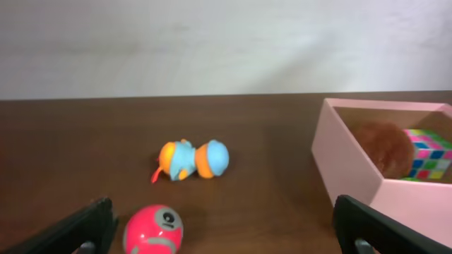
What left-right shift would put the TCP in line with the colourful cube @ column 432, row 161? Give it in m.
It's 0.31 meters to the right.
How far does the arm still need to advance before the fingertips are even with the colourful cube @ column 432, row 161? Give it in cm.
Roughly 21 centimeters ahead of the tips.
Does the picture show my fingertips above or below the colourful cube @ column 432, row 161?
The fingertips appear below the colourful cube @ column 432, row 161 in the picture.
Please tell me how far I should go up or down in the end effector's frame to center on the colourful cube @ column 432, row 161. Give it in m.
You'd move 0.12 meters down.
